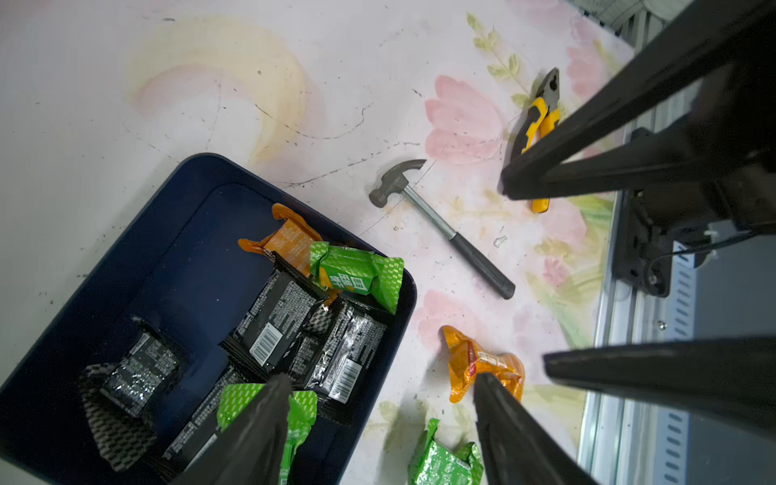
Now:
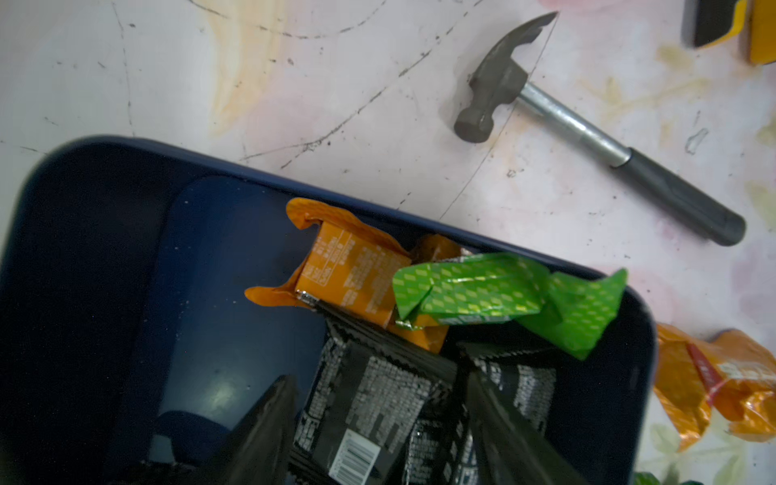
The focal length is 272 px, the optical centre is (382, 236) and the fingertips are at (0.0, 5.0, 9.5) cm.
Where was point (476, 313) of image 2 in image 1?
[345, 272]
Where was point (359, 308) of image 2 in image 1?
[294, 265]
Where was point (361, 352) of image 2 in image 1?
[287, 277]
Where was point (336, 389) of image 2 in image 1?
[268, 297]
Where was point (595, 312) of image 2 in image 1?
[391, 277]
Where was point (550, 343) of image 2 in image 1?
[380, 303]
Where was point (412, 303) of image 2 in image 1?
[316, 258]
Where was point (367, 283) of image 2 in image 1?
[301, 254]
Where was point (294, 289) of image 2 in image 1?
[263, 246]
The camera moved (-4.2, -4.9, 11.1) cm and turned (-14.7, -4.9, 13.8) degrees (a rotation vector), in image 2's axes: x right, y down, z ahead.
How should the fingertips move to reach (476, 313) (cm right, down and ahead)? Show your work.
In image 1: (345, 272)
Lens distortion: small
Without the rotation = (345, 272) rotated by (14.7, 4.9, -13.8) degrees = (370, 207)
Shift in x = 370 - 476 = -106 px
Pixels from centre = 370 - 382 = -12 px
Depth = (focal length * move right - pixels from centre * move ahead) / shift = (272 * (-4.2) - (-12) * 11.1) / (-106) = (-1142.4 - (-133.2)) / (-106) = -1009.2 / (-106) = 9.5 cm
Right of the camera = (x - centre x) * depth / focal length = (476 - 382) * 9.5 / 272 = 3.3 cm
Down from the camera = (y - centre y) * depth / focal length = (313 - 236) * 9.5 / 272 = 2.7 cm
From the fingertips = (right, down, depth) - fingertips = (3.3, 2.7, 9.5) - (0.0, 5.0, 9.5) = (3.3, -2.3, 0.0) cm
Between the fingers? no
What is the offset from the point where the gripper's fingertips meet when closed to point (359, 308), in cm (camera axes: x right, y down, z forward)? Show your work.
In image 1: (294, 265)
Lens distortion: small
Without the rotation = (294, 265) rotated by (14.7, 4.9, -13.8) degrees = (320, 213)
Shift in y = 213 - 308 = -95 px
Pixels from centre = 213 - 236 = -23 px
Depth = (focal length * move down - pixels from centre * move ahead) / shift = (272 * (-4.9) - (-23) * 11.1) / (-95) = (-1332.8 - (-255.3)) / (-95) = -1077.5 / (-95) = 11.3 cm
Right of the camera = (x - centre x) * depth / focal length = (359 - 382) * 11.3 / 272 = -1.0 cm
Down from the camera = (y - centre y) * depth / focal length = (308 - 236) * 11.3 / 272 = 3.0 cm
From the fingertips = (right, down, depth) - fingertips = (-1.0, 3.0, 11.3) - (0.0, 5.0, 9.5) = (-1.0, -2.0, 1.8) cm
Between the fingers? no
